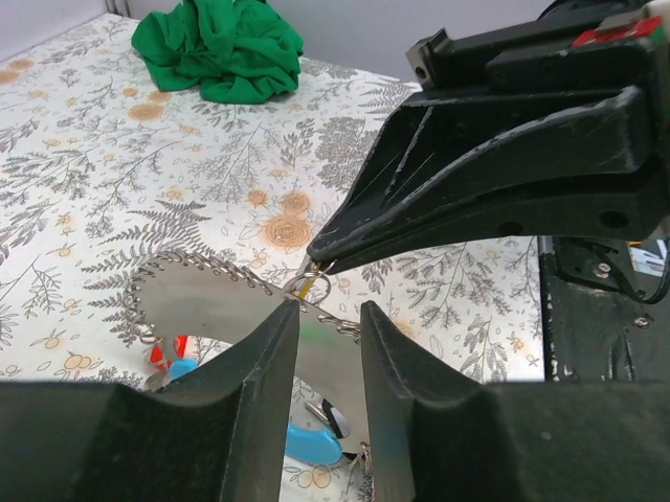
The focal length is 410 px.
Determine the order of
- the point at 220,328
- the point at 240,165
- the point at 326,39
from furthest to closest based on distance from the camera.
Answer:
the point at 326,39
the point at 240,165
the point at 220,328

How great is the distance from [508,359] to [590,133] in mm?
240

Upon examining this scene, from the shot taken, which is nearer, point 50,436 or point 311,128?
point 50,436

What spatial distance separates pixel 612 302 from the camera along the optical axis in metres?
0.354

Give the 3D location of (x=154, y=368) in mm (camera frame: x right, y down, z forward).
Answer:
(-125, 77, 276)

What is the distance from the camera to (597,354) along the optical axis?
0.320 metres

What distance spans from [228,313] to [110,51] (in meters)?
0.568

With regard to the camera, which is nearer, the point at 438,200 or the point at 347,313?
the point at 438,200

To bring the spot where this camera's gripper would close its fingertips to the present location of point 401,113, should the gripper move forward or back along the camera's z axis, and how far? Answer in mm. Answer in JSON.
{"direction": "forward", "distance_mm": 28}

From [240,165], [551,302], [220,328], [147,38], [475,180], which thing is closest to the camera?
[475,180]

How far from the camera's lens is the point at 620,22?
4.13 inches

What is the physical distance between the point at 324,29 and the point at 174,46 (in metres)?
0.247

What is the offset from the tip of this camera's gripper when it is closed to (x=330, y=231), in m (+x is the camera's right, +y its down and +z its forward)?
(0.001, -0.029, 0.023)

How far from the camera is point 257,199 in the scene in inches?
15.89

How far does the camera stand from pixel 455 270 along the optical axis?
367 millimetres

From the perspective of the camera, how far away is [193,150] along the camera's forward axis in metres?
0.447

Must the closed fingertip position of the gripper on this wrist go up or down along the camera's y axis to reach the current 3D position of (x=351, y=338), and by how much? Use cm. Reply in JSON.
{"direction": "down", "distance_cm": 1.9}

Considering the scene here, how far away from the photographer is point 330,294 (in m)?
0.340

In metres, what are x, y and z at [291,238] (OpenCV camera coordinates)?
(-0.042, -0.016, 0.373)

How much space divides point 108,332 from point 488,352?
0.929 feet

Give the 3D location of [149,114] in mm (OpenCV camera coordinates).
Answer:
(-226, -170, 485)

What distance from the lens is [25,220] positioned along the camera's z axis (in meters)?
0.355

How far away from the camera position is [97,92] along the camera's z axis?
508mm

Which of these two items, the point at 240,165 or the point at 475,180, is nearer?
the point at 475,180

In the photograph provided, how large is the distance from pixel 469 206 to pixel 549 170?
0.029 metres

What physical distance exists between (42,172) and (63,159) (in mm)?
25

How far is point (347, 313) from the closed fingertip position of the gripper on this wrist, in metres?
0.177
